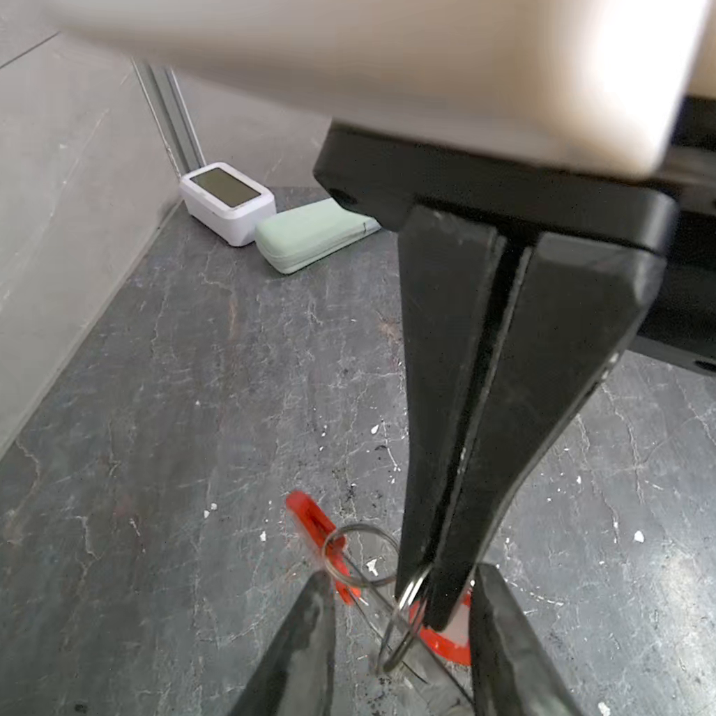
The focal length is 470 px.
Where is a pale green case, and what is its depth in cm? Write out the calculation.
Location: (302, 233)
Endpoints: (303, 206), (327, 254)
Apparent size = sqrt((327 - 303)^2 + (254 - 206)^2) = 54 px
Physical size ≈ 6.7 cm
Depth = focal length * physical size / apparent size = 470 * 6.7 / 54 = 58.3 cm
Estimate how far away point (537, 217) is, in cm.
8.0
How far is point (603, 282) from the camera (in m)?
0.07
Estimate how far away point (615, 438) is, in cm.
41.0
